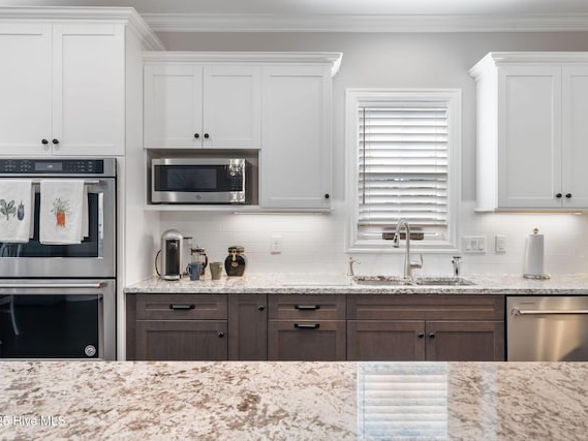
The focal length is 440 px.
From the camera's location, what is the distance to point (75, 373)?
1.09 metres

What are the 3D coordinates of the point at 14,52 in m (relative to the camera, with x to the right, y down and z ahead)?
(-1.64, -0.99, 2.60)

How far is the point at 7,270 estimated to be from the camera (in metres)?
2.57

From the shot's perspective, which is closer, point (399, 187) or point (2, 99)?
point (2, 99)

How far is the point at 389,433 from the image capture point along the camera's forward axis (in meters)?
0.79

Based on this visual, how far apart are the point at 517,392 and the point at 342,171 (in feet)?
7.85

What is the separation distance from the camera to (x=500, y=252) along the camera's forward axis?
3.20 meters

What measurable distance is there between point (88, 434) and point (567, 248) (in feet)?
11.0

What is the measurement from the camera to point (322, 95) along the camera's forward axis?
287 centimetres

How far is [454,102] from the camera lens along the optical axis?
10.5 feet

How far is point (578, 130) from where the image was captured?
281 cm

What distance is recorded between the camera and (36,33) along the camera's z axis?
2592 millimetres

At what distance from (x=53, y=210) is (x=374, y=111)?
2228 millimetres

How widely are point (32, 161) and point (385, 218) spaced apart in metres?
2.33

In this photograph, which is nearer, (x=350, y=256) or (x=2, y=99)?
(x=2, y=99)

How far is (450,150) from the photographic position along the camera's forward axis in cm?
320

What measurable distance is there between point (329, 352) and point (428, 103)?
192 centimetres

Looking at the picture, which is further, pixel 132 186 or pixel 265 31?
pixel 265 31

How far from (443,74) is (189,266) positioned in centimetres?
228

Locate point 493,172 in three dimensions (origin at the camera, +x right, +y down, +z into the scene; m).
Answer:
(1.33, -0.32, 2.89)

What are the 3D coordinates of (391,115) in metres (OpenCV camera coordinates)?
(0.72, -0.78, 3.23)
